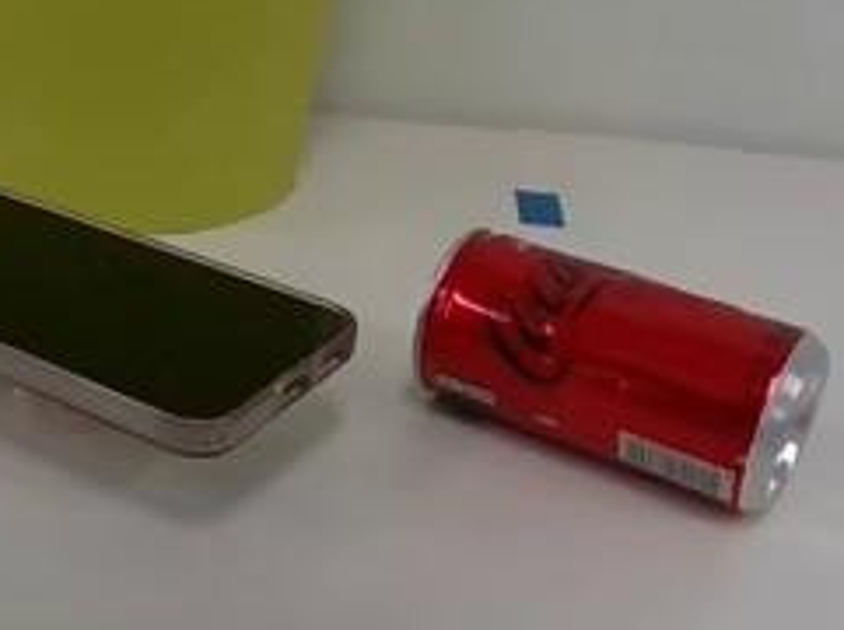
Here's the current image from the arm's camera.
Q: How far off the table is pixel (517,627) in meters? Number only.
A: 0.000
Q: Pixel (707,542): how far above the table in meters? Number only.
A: 0.000
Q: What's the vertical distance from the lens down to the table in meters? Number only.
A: 0.208
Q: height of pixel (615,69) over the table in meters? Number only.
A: 0.033
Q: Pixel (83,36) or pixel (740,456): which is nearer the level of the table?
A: pixel (740,456)
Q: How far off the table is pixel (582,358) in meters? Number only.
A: 0.037
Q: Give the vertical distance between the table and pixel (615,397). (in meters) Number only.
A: 0.030
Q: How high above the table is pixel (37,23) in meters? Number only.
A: 0.078
